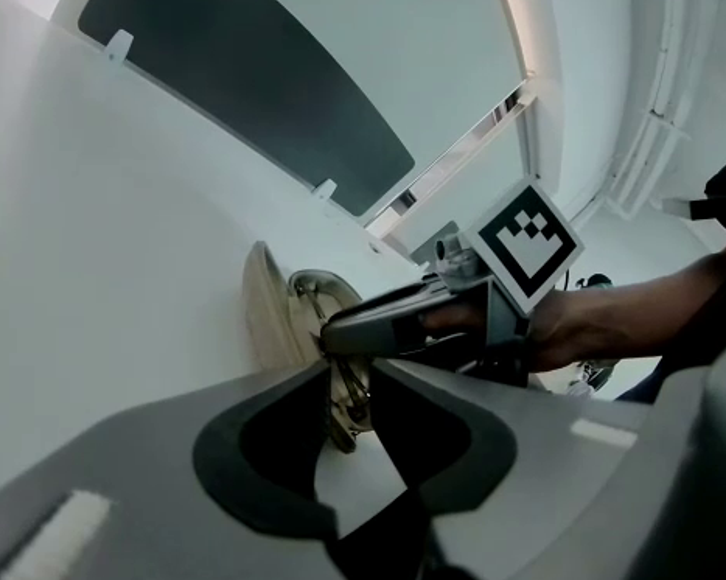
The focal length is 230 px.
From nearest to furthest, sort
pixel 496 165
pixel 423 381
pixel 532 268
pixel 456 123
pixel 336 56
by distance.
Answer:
pixel 423 381, pixel 532 268, pixel 336 56, pixel 456 123, pixel 496 165

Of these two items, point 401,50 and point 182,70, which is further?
point 401,50

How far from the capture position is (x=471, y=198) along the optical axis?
4.057 feet

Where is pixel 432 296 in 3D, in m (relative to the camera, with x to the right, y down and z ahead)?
(0.048, 0.005, 0.160)

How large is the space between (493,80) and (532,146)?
0.67m

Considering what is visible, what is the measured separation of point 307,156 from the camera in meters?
0.47

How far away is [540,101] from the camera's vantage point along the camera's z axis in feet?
2.45

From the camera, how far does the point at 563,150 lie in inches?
35.54

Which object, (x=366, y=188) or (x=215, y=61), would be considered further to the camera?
(x=366, y=188)

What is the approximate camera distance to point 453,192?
1115 mm

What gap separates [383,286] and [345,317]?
0.33m

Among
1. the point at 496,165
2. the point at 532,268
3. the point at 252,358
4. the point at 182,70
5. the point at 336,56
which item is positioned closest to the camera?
the point at 532,268

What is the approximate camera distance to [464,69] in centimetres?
55.4

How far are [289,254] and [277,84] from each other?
0.34m

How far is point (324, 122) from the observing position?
16.19 inches

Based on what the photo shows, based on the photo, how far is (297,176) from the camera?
500 millimetres

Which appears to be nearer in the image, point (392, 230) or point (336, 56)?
point (336, 56)

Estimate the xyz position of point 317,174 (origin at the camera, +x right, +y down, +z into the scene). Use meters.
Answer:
(-0.109, -0.276, 0.514)

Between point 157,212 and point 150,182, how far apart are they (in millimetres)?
42

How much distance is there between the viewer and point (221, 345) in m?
0.15

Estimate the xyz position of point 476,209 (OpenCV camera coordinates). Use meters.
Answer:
(0.731, -0.496, 1.358)

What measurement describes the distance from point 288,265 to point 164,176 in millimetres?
177

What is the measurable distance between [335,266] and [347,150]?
0.989ft
